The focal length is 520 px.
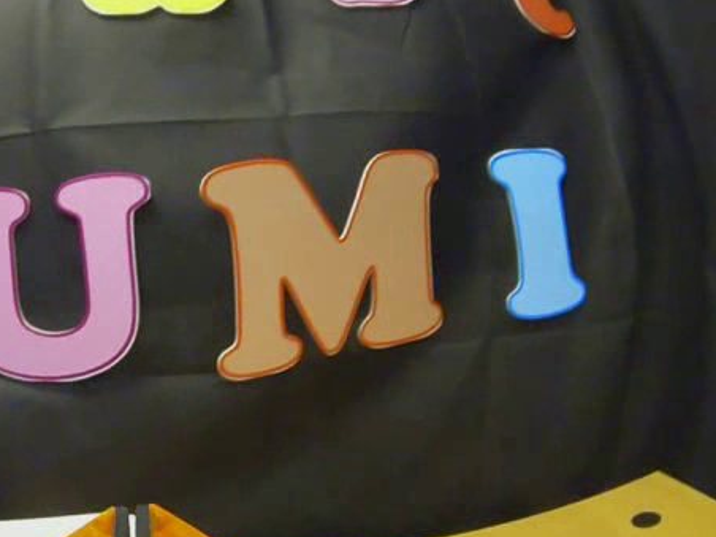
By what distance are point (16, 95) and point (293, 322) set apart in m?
0.528

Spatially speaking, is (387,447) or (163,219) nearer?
(163,219)

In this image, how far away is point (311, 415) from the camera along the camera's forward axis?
0.669 meters

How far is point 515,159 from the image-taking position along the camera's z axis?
0.734 m

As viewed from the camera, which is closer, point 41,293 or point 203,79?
point 41,293

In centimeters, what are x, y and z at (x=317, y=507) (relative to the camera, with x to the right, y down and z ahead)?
(-2.7, 39.9, 67.9)

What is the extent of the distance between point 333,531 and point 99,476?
373 millimetres

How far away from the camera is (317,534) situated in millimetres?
680

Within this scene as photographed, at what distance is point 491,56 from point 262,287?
552 mm

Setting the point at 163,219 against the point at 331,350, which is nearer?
the point at 163,219

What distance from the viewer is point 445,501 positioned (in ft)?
2.426

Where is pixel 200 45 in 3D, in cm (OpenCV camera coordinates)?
(-19.6, -36.4, 62.8)

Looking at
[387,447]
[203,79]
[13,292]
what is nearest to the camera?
[13,292]

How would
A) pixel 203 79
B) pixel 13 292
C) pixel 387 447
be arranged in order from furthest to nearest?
1. pixel 387 447
2. pixel 203 79
3. pixel 13 292

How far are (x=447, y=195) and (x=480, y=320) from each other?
0.207 metres

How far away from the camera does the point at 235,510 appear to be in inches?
25.09

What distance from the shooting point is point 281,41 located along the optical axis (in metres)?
0.663

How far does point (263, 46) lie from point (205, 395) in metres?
0.559

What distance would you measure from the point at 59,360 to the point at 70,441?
0.132 metres

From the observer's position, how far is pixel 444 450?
0.730 metres

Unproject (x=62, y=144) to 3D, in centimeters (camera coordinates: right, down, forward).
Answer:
(-37.5, -19.2, 55.6)

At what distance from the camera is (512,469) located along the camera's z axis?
0.761m

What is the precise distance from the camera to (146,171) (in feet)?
1.927
